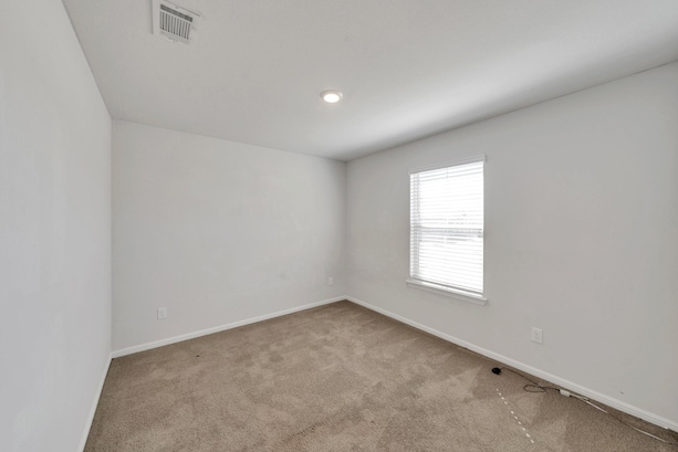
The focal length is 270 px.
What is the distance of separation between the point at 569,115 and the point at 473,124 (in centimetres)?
77

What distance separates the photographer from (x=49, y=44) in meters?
1.10

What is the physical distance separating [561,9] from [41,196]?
2.47 metres

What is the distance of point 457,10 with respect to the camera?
1309 millimetres

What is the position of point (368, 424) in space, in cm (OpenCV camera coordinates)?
(19, 132, 177)

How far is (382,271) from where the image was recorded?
385cm

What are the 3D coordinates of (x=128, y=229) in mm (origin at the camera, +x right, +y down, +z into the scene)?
(-2118, 32, 2628)

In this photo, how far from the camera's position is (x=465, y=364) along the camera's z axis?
2.50m

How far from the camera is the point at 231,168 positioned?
328 centimetres

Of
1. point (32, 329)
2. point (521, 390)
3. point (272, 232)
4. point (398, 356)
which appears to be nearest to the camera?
point (32, 329)

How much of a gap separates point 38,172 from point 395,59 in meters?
1.86

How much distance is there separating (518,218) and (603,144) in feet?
2.51

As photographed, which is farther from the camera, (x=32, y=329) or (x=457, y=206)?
(x=457, y=206)

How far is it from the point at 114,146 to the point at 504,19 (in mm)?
3284

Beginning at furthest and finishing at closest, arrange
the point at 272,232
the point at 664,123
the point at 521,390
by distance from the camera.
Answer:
the point at 272,232 → the point at 521,390 → the point at 664,123

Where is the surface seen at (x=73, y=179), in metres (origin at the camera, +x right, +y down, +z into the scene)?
(-1.44, -0.25, 1.41)

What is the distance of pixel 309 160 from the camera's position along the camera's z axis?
403 cm

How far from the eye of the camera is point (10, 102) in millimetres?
817

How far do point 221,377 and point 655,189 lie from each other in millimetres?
3501

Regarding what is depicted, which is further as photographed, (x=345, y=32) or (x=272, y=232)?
(x=272, y=232)

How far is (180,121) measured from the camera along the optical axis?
103 inches

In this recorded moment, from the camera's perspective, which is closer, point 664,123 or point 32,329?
point 32,329

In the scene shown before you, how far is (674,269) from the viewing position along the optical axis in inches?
68.8
